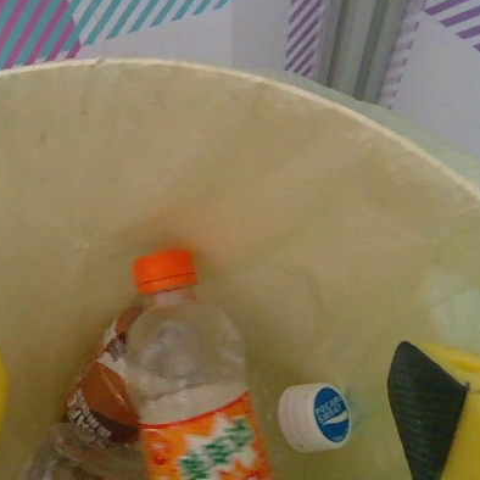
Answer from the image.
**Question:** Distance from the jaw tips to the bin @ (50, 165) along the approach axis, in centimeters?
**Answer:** 11.4

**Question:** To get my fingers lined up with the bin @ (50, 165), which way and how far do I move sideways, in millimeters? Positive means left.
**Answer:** 60

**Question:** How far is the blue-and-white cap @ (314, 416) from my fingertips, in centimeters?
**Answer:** 12.9

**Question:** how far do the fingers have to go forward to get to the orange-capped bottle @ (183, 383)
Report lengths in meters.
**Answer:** 0.084

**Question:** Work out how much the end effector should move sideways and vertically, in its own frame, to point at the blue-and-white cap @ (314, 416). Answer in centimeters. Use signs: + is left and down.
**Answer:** [-4.9, 9.8]

